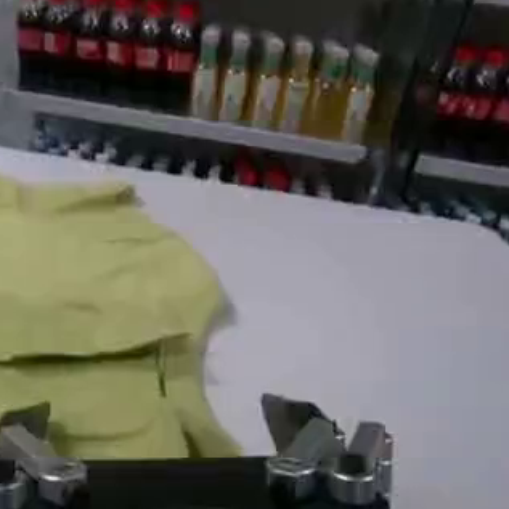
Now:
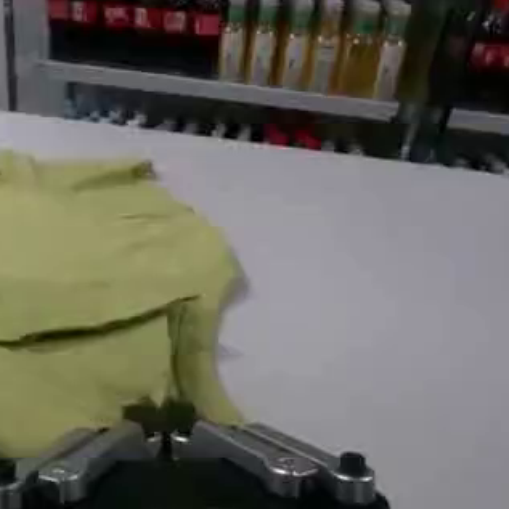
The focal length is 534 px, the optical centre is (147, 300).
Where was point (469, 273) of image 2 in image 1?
[458, 333]
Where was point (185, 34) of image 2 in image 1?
[157, 70]
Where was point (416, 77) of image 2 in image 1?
[384, 123]
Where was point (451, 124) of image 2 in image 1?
[418, 169]
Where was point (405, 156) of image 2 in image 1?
[374, 198]
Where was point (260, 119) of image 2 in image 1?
[231, 157]
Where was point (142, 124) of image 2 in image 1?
[111, 158]
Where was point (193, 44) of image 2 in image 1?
[165, 80]
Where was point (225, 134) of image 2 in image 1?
[194, 170]
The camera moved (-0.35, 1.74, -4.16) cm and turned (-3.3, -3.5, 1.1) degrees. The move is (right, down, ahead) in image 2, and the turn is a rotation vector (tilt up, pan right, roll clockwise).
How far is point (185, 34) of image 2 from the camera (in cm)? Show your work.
Same point in image 1: (157, 70)
Lens distortion: small
With the camera's turn undone = (157, 70) rotated by (3.3, 3.5, -1.1) degrees = (186, 31)
Shift in y = 31 - 34 = -3 px, too small to triangulate
Depth ≈ 125.1 cm
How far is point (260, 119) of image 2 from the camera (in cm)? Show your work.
Same point in image 1: (231, 157)
Lens distortion: small
With the camera's turn undone = (231, 157) rotated by (3.3, 3.5, -1.1) degrees = (263, 120)
Shift in x = 263 - 260 = 3 px, too small to triangulate
Depth ≈ 146.3 cm
